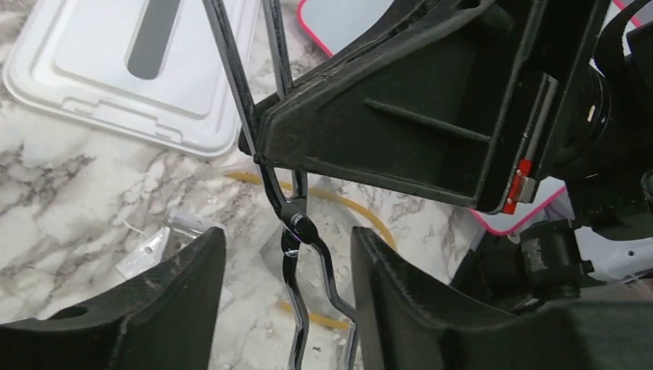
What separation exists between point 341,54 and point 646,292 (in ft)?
2.227

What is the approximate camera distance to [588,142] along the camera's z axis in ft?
0.613

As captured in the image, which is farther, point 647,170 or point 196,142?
point 196,142

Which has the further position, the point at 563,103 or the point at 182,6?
the point at 182,6

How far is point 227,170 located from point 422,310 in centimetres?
37.9

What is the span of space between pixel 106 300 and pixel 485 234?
0.588 meters

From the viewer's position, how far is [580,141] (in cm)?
18.3

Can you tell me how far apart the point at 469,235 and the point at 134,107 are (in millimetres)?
462

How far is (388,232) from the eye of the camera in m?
0.508

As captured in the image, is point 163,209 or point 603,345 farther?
point 163,209

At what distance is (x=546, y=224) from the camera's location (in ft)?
1.551

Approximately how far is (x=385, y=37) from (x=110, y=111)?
334 millimetres

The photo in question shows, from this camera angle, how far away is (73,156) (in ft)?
1.174

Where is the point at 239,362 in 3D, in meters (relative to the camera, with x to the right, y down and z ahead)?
(-0.080, 0.163, 0.368)

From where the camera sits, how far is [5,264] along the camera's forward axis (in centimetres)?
30.5

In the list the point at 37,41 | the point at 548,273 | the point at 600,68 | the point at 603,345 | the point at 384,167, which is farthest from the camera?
the point at 548,273

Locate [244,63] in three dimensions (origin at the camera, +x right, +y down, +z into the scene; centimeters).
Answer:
(-9.8, -14.6, 48.2)

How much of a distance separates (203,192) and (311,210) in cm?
12.5

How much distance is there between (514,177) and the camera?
5.43 inches

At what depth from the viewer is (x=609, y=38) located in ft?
0.629

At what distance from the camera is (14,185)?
1.072 ft

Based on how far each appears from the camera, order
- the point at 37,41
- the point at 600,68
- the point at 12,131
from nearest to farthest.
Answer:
the point at 600,68 → the point at 12,131 → the point at 37,41

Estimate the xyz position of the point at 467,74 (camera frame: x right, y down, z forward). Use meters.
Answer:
(0.049, -0.039, 0.144)
